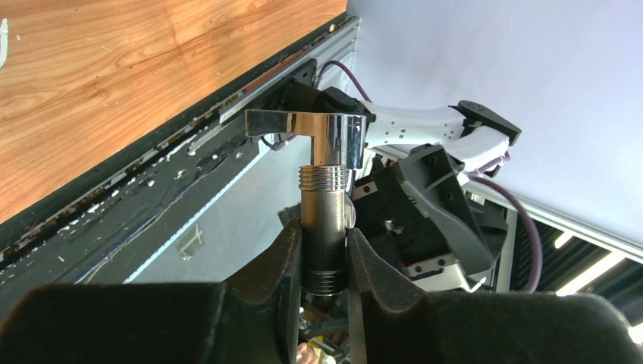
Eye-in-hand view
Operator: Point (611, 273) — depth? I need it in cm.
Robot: It's roughly 283.9 centimetres from the lens.
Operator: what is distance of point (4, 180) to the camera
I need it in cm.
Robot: It's roughly 22.5 centimetres from the lens.
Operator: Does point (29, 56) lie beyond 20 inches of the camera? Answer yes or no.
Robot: No.
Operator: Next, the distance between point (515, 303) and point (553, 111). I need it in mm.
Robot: They're about 775 millimetres apart.
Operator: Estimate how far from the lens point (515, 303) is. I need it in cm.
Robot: The camera is 3.3 centimetres from point (515, 303).
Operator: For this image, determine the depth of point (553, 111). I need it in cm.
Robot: Its depth is about 65.3 centimetres.
